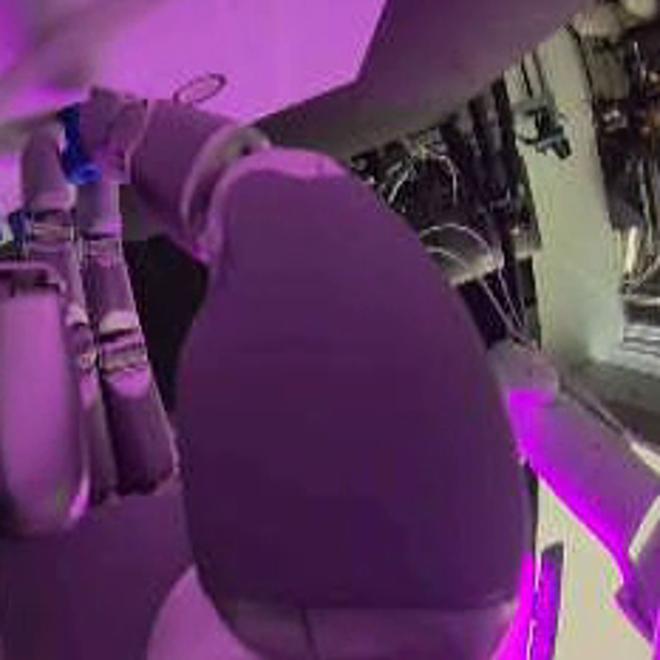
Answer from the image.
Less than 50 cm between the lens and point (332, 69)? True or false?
True.
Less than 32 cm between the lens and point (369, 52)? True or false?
True.
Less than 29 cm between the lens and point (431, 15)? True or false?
True.
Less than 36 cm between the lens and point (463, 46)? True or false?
True.
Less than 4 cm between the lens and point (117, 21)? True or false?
False.
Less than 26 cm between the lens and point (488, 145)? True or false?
False.
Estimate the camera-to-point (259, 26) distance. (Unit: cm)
~11.6 cm.
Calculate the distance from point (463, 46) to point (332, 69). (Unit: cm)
~12.4 cm.
